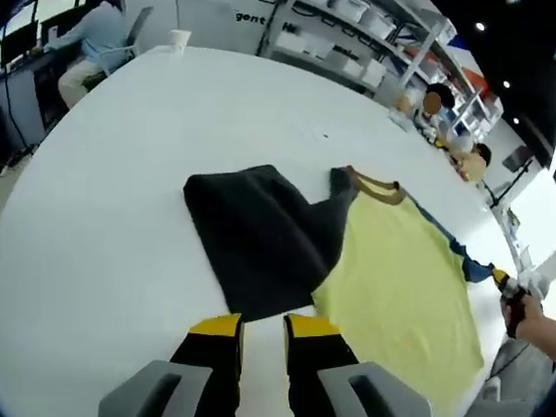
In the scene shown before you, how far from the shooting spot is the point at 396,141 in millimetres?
595

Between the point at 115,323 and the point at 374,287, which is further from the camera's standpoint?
the point at 374,287

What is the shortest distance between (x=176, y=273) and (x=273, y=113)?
1.060 ft

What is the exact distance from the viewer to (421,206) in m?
0.37

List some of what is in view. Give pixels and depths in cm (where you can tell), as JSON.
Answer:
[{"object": "yellow shirt", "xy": [400, 280], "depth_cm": 21.9}, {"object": "seated person", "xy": [101, 26]}, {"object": "dark rectangular sheet", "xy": [251, 230], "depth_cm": 16.4}, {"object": "brown collar", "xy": [377, 187], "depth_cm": 32.2}, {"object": "white table", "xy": [96, 210], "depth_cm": 14.5}, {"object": "blue sleeve", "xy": [473, 268]}]

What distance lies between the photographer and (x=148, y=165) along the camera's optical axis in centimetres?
19.9

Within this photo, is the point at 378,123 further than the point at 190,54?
Yes

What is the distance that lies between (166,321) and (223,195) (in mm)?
106

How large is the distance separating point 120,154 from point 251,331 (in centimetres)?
23.5

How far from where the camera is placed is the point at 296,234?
173 millimetres

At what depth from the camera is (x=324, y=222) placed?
195 mm

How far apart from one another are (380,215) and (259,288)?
21.0 cm

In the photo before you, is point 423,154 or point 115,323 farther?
point 423,154

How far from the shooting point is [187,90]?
33.1 cm

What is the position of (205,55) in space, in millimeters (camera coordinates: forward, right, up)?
(534, -231, 510)

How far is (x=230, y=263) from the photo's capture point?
161 millimetres

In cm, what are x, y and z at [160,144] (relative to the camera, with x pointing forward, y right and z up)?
(22.4, -14.3, 8.1)

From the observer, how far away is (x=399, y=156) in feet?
1.65
